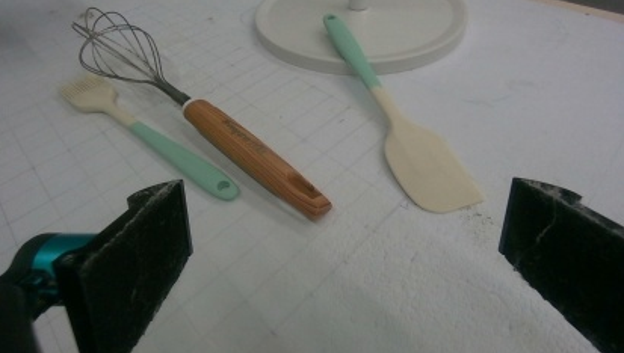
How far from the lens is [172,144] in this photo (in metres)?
0.222

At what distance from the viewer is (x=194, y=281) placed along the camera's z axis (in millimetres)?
161

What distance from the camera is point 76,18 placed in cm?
37.8

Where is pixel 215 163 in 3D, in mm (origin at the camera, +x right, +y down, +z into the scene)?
(-63, -8, 214)

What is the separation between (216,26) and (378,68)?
186mm

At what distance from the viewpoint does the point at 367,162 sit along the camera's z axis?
0.208 meters

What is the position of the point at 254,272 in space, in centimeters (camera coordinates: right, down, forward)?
(-2.9, 4.8, 16.3)

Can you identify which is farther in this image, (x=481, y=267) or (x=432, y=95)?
(x=432, y=95)

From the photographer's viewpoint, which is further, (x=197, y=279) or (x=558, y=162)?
(x=558, y=162)

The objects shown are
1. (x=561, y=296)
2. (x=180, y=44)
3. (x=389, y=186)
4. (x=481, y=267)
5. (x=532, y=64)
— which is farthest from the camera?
(x=180, y=44)

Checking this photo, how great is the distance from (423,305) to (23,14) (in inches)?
20.97

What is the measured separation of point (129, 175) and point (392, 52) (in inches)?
8.61

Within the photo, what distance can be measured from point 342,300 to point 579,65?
273mm

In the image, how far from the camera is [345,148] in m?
0.216

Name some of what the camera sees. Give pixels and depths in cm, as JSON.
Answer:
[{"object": "whisk", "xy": [209, 128], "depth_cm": 20.6}]

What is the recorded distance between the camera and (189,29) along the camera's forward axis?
343mm

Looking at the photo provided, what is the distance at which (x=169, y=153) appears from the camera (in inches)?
8.57

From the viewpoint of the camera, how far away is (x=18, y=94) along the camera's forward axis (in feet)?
0.916
